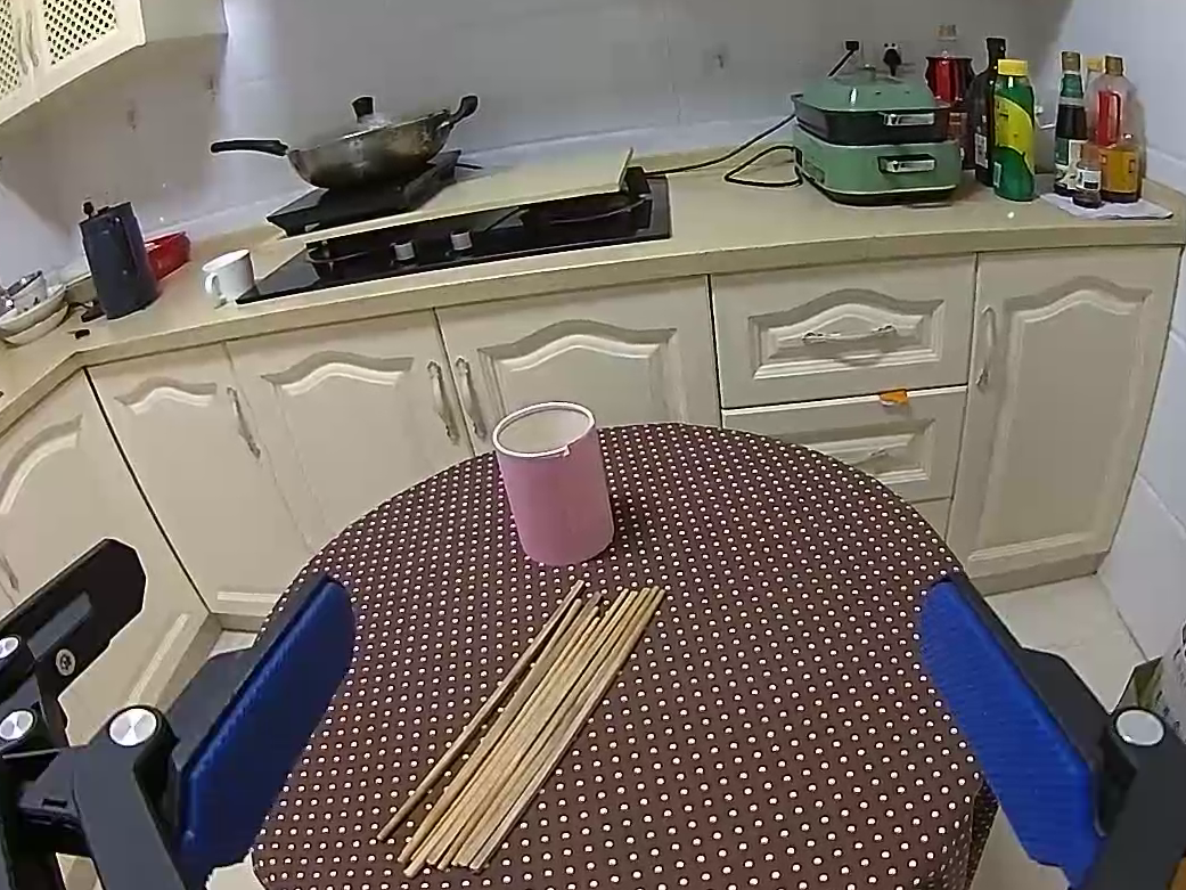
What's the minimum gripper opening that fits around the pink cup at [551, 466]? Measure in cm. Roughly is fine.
The physical width of the pink cup at [551, 466] comes out to 8 cm.
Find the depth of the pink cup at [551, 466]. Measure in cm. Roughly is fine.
The pink cup at [551, 466] lies at roughly 51 cm from the camera.
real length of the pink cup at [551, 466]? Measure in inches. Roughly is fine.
Taking its longest dimension, the pink cup at [551, 466] measures about 5 in.
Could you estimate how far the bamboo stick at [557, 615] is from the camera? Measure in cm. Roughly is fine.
From where the picture was taken, the bamboo stick at [557, 615] is about 49 cm away.
